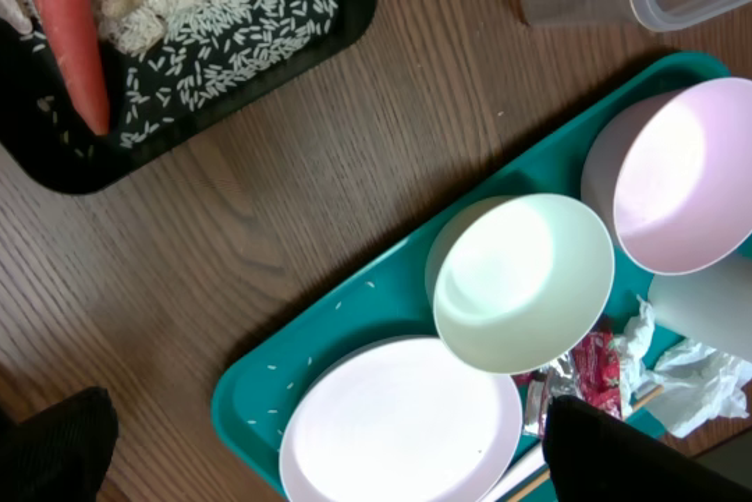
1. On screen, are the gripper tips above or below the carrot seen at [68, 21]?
below
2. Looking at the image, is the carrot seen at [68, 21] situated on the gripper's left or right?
left
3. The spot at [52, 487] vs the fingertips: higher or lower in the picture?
lower
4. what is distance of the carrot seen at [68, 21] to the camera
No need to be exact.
around 8 inches
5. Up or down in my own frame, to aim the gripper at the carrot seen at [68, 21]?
up
